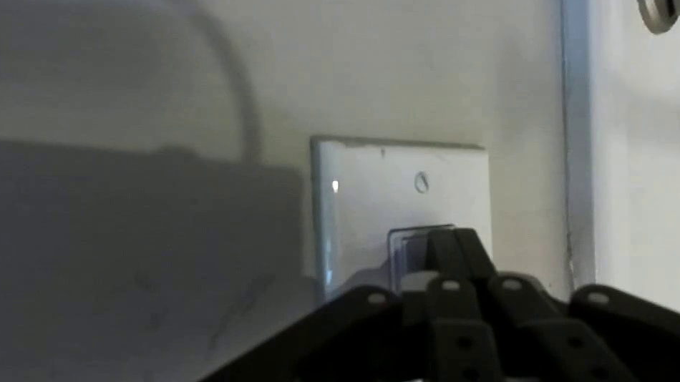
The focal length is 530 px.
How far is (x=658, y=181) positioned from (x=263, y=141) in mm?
305

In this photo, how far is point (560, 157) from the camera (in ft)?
0.80

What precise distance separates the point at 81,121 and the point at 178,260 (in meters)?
0.04

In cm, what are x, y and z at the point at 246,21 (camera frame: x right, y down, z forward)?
(-2.5, -4.6, 14.5)

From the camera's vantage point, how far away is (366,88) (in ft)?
0.56

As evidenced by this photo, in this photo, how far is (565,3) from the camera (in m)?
0.25

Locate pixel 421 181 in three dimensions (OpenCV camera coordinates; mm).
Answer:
(28, -3, 177)

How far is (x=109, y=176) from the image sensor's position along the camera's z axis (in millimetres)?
121

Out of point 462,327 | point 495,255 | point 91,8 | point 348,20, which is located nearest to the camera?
point 462,327

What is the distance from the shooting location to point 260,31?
0.15m

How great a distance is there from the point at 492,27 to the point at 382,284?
0.12m

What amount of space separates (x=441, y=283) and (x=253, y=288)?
0.05 meters

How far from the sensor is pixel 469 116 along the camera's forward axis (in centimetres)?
20.2

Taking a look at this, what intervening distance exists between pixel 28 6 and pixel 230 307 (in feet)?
0.27

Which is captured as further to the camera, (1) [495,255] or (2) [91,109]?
(1) [495,255]

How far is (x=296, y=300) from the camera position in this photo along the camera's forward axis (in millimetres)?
150

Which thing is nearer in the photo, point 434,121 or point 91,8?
point 91,8

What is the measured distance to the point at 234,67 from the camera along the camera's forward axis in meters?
0.14

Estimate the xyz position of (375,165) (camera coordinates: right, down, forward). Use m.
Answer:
(0.011, -0.008, 0.166)

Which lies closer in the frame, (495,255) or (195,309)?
(195,309)

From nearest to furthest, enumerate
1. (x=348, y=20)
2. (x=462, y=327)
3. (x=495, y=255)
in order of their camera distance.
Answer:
(x=462, y=327) → (x=348, y=20) → (x=495, y=255)

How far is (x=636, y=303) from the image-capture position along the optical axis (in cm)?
11.5

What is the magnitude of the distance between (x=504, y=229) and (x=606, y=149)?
86 mm
